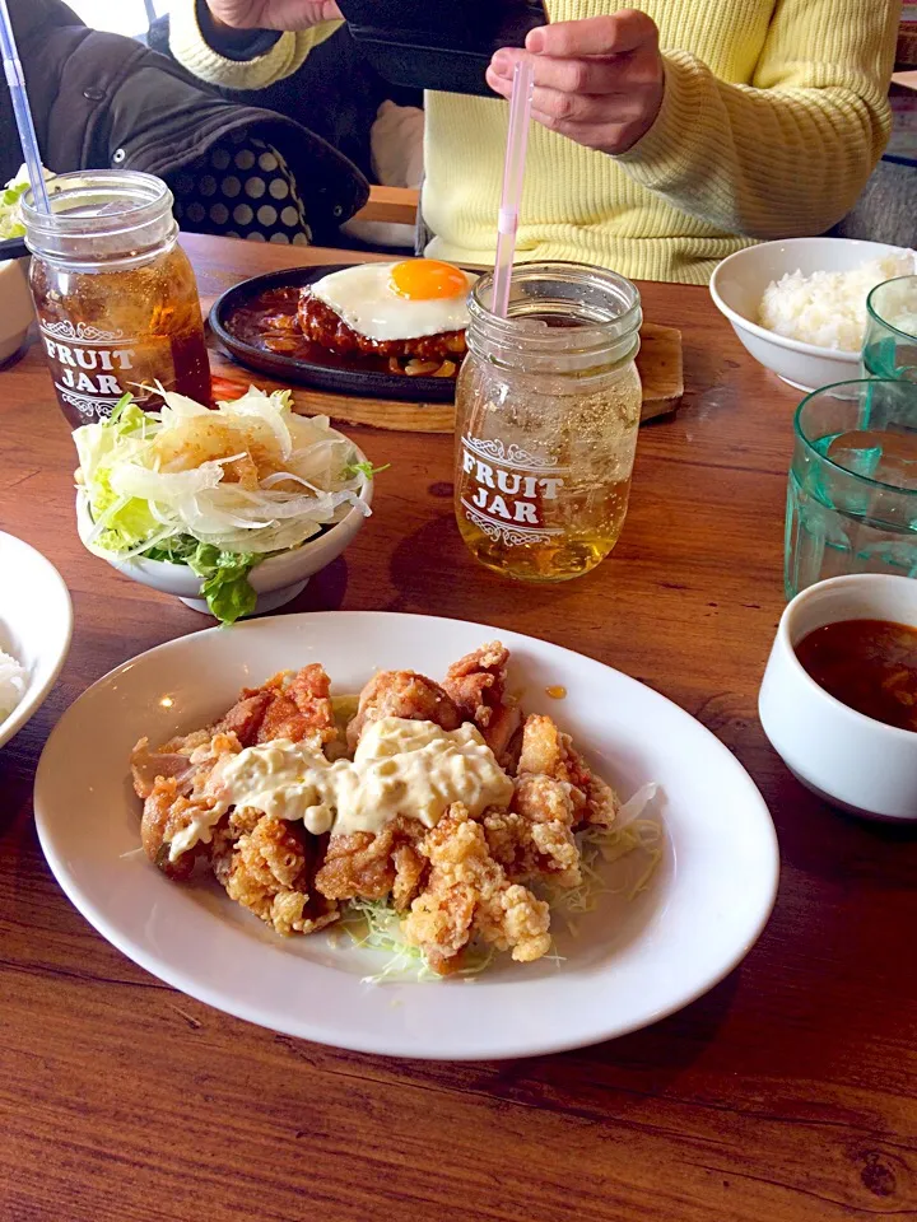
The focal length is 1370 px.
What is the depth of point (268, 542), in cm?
56.7
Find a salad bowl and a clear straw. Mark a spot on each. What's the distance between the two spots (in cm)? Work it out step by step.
Salad bowl: pixel (219, 499), depth ~ 56.4 cm
Clear straw: pixel (512, 183), depth ~ 57.3 cm
Gap across the image ~ 18.0 cm
Depth gap = 57.3 - 56.4 = 0.9 cm
Distance = sqrt(gap across the image**2 + depth gap**2) = sqrt(18.0**2 + 0.9**2) = 18.0 cm
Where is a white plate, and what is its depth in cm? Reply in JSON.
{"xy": [325, 969], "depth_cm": 44.6}
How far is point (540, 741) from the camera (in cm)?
49.0
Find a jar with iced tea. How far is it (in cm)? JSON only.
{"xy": [549, 420], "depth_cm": 58.3}
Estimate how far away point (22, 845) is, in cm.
50.0
